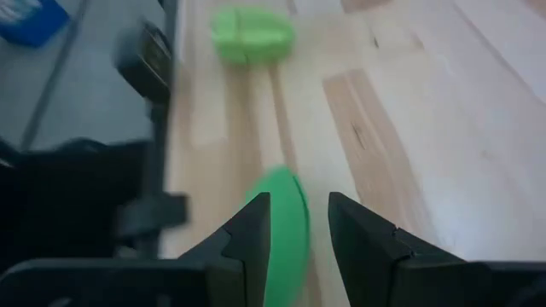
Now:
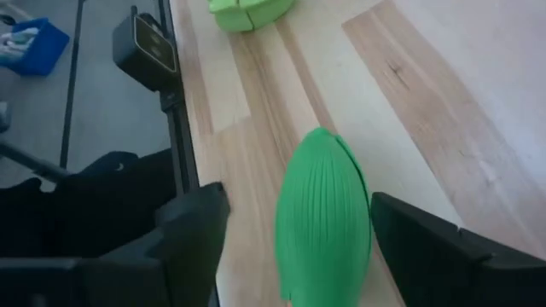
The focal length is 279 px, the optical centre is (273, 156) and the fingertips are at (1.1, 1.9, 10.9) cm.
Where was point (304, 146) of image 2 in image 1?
[266, 178]
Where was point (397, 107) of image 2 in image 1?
[351, 162]
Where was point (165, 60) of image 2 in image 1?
[161, 73]
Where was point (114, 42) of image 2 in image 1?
[119, 47]
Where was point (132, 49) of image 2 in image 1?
[134, 58]
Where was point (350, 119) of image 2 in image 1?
[310, 163]
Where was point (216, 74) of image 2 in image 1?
[203, 96]
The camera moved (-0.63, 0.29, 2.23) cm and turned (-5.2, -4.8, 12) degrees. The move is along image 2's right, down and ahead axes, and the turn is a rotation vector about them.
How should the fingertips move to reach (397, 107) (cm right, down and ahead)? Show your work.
In image 1: (351, 162)
Lens distortion: small
Without the rotation = (351, 162) rotated by (5.2, 4.8, -12) degrees = (374, 117)
Disparity in x = 374 − 397 = -23 px
Pixels from centre = 374 − 273 = 101 px
Depth = (focal length × move right − pixels from centre × move ahead) ÷ disparity = (279 × (-0.63) − 101 × 2.23) ÷ (-23) = (-175.77 − 225.23) ÷ (-23) = -401 ÷ (-23) = 17.4 cm
Right of the camera = (x − centre x) × depth ÷ focal length = (397 − 273) × 17.4 ÷ 279 = 7.7 cm
Down from the camera = (y − centre y) × depth ÷ focal length = (107 − 156) × 17.4 ÷ 279 = -3.1 cm
From the fingertips = (right, down, depth) − fingertips = (7.7, -3.1, 17.4) − (1.1, 1.9, 10.9) = (6.6, -5.0, 6.5) cm
Between the fingers? no
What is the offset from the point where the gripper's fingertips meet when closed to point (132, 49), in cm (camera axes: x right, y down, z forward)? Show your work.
In image 1: (134, 58)
Lens distortion: small, but the parallax is too slight for a reliable depth
Depth by eye ≈ 21.0 cm
Right of the camera ≈ -10.7 cm
Down from the camera ≈ -8.2 cm
From the fingertips = (right, down, depth) − fingertips = (-10.7, -8.2, 21.0) − (1.1, 1.9, 10.9) = (-11.8, -10.1, 10.1) cm
Between the fingers? no
